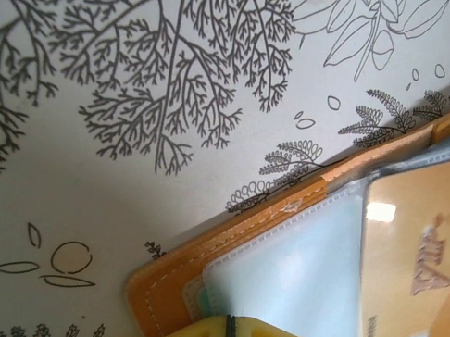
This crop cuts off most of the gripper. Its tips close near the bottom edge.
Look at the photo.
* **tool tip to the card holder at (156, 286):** 26 millimeters.
